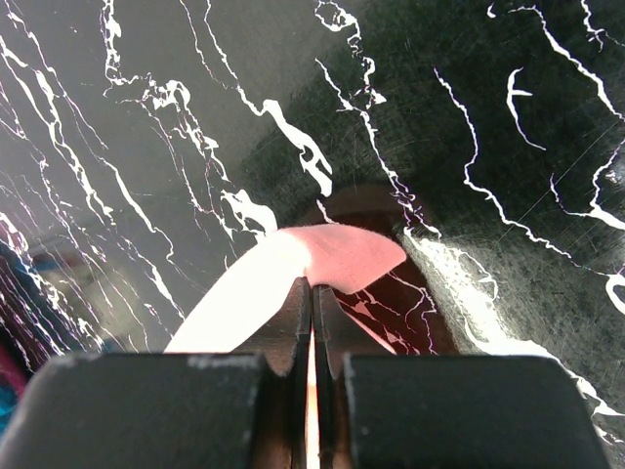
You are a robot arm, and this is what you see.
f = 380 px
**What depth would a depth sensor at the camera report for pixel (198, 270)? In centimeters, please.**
Pixel (198, 270) sits about 25.6cm away.

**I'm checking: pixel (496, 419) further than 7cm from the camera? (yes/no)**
No.

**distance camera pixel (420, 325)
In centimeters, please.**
Somewhere near 17.9cm.

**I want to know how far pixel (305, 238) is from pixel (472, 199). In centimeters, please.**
Best guess: 7.2cm.

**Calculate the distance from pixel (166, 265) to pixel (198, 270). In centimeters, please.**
Looks like 3.5cm.

